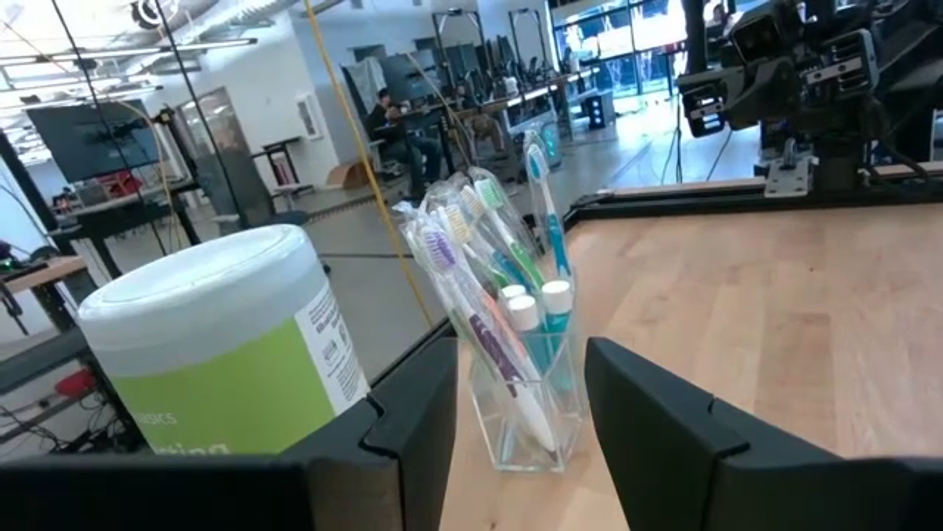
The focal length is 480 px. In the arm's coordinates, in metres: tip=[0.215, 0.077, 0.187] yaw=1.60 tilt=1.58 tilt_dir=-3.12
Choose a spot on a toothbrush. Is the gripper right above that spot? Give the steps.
Toothbrush: pixel (439, 252)
Where the gripper would land: below the picture
Gap right in the picture ≈ -0.040 m
Gap up in the picture ≈ 0.196 m
Picture right, in the arm's axes = (cos(yaw), sin(yaw)) = (cos(1.60), sin(1.60)) = (-0.029, 1.000)
Picture up, in the arm's axes = (-sin(yaw), cos(yaw)) = (-1.000, -0.029)
Move = gap right × picture right + gap up × picture up = -0.040 × (-0.029, 1.000) + 0.196 × (-1.000, -0.029) = (-0.195, -0.046) m
Goal = tip + move = (0.215, 0.077) + (-0.195, -0.046) = (0.020, 0.031) m
Length of the move = √((-0.195)² + (-0.046)²) = 0.200 m
Lined up (within 0.02 m)? 0.200 ≥ 0.02, so no
